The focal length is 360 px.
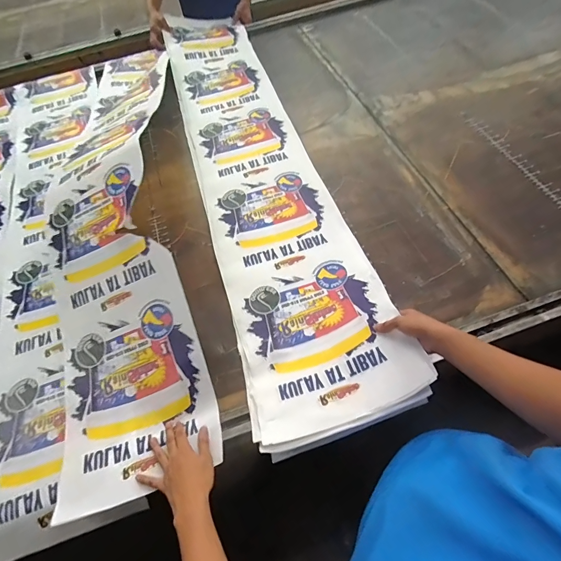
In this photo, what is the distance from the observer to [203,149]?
1.203 metres

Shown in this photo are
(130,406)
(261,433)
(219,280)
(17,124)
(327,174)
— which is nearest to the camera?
(261,433)

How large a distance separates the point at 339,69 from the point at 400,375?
131.1cm

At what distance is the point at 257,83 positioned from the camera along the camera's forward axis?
143.1cm

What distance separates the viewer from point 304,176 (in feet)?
3.606

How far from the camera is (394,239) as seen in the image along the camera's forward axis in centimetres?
92.5

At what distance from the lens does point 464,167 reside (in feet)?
3.473

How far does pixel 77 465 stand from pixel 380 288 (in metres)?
0.695

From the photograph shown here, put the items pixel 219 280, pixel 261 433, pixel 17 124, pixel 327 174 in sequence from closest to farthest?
pixel 261 433
pixel 219 280
pixel 327 174
pixel 17 124

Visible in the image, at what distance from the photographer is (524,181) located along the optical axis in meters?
0.977

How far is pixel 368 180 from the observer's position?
1061 millimetres

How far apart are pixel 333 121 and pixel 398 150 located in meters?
0.262

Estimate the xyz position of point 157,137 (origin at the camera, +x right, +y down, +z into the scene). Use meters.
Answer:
(-0.439, -0.511, 1.294)

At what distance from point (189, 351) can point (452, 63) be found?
1.547 metres

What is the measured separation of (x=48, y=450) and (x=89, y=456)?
0.102 metres

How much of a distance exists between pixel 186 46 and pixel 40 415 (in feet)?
5.103

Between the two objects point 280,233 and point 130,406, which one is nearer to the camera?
point 130,406

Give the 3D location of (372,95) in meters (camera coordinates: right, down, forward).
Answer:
(0.338, -0.677, 1.322)

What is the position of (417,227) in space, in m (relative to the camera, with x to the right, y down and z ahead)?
(0.356, -0.137, 0.940)

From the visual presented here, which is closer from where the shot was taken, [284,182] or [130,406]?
[130,406]

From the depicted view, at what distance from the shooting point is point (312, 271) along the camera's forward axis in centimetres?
89.3

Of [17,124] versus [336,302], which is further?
[17,124]

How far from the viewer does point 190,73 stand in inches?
59.62
